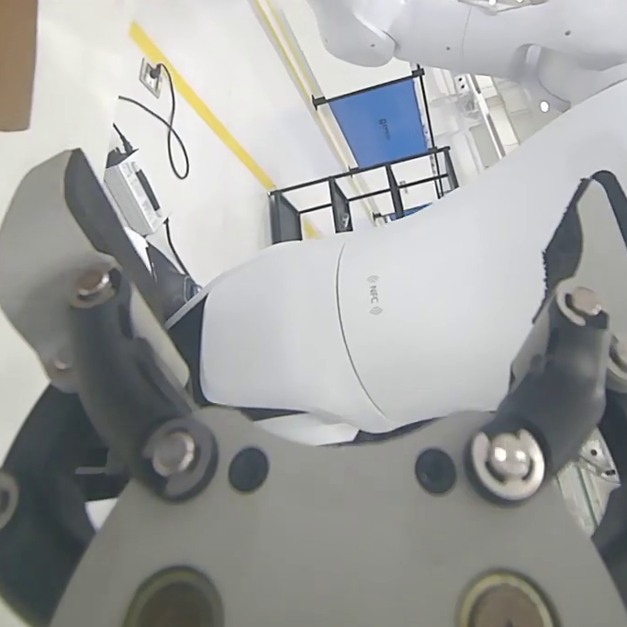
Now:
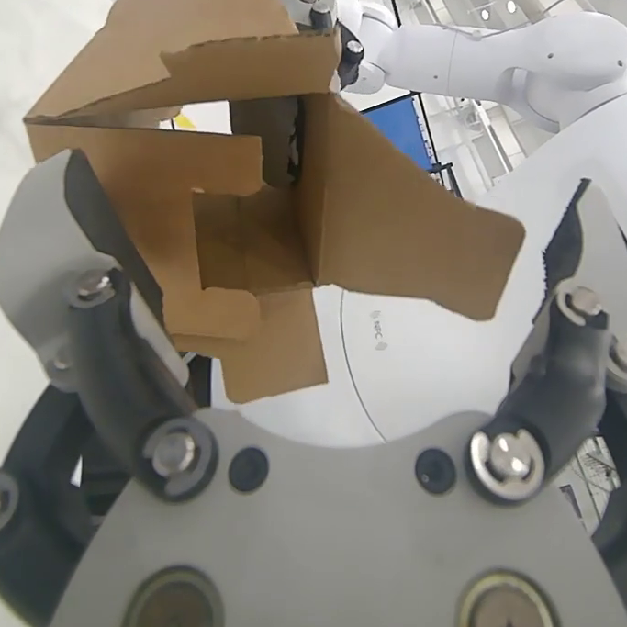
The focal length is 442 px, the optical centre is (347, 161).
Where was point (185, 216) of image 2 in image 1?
moved
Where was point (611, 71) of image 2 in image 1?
out of view
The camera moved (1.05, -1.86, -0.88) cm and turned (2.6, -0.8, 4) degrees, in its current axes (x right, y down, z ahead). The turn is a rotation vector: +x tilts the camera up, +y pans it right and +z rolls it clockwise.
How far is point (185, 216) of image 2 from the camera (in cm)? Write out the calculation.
Same point in image 1: it moved, so can't triangulate
Depth by eye: about 13.2 cm
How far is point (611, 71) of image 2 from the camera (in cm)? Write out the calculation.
Same point in image 1: out of view, so can't triangulate
Depth by eye: about 46.1 cm
